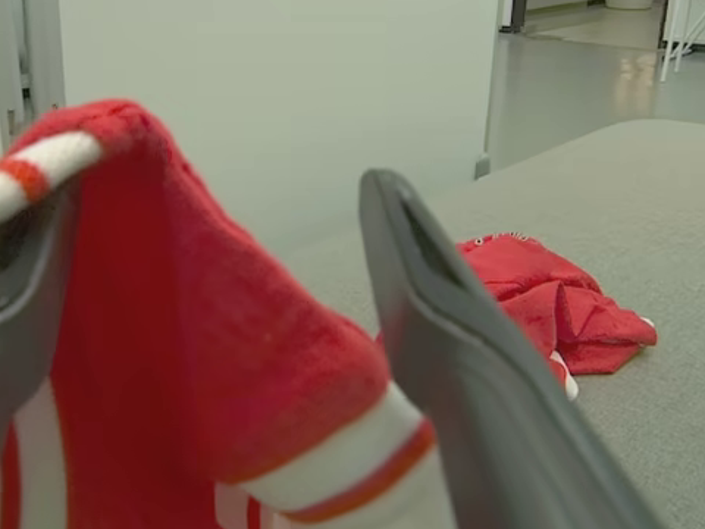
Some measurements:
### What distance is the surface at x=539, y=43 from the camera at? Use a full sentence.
Measured from the camera, the surface at x=539, y=43 is 4.216 m away.

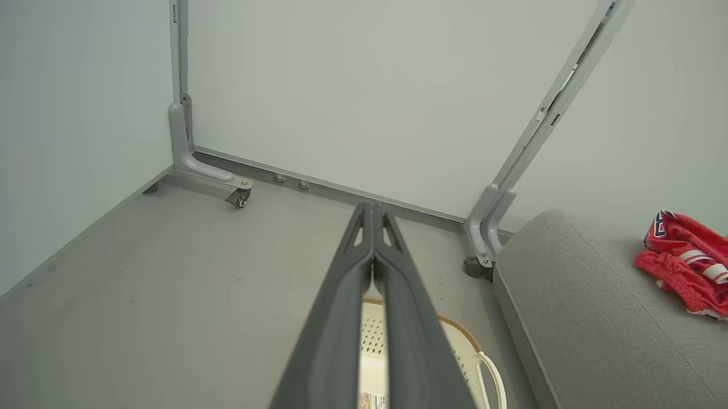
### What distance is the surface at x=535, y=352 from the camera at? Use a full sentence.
Measured from the camera, the surface at x=535, y=352 is 0.549 m away.

